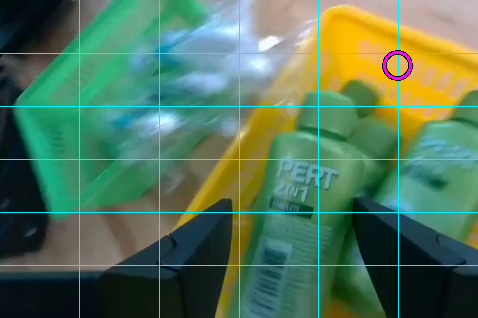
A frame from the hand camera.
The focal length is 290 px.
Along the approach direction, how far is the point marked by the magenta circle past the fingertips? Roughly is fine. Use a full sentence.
In the gripper's forward direction, the gap from the tips to the point marked by the magenta circle measures 4 centimetres.
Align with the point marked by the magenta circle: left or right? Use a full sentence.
Relative to the gripper, the point marked by the magenta circle is on the right.
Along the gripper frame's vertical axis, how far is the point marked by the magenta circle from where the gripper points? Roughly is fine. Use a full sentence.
Aligning the fingers with the point marked by the magenta circle, as seen in the wrist camera, takes a vertical move of 5 centimetres up.
